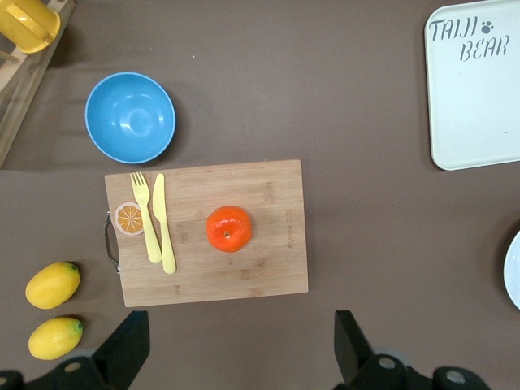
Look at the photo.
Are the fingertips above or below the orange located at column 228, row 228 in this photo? Below
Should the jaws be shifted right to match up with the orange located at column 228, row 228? Nope
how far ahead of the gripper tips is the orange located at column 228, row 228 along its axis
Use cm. 32.2 cm
